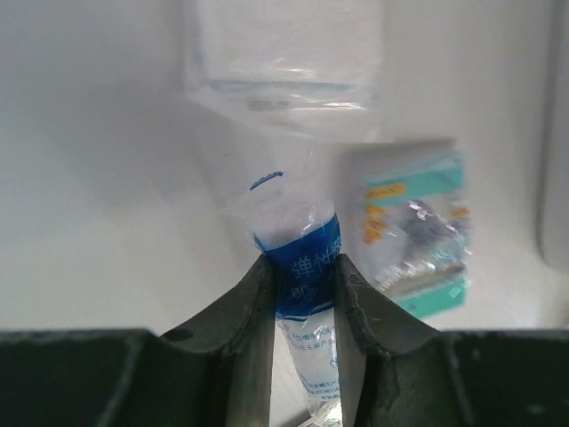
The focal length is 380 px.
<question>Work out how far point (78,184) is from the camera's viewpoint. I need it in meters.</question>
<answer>0.166m.</answer>
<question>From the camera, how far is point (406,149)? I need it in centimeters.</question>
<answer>19.4cm.</answer>
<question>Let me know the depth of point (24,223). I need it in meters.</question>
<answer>0.165m.</answer>
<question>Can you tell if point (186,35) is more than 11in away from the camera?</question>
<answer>No.</answer>
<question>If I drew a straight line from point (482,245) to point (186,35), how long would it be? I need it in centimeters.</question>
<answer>19.0cm.</answer>
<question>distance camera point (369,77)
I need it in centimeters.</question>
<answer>17.9cm.</answer>
